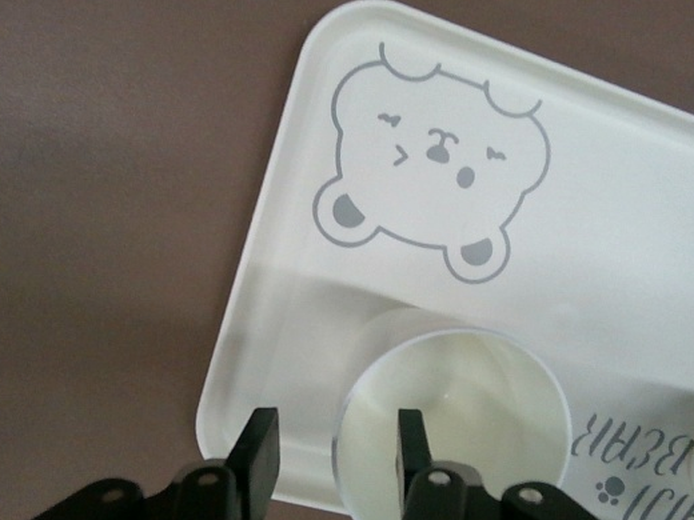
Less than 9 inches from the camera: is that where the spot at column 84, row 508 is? yep
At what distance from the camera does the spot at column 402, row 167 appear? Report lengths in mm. The depth is 230 millimeters.
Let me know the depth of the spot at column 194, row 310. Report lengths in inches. Roughly 9.2 inches from the viewpoint.
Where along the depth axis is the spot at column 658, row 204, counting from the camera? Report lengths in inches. 9.5 inches from the camera.
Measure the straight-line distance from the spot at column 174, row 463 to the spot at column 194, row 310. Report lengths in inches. It comes to 2.8 inches.
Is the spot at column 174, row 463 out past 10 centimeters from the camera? yep
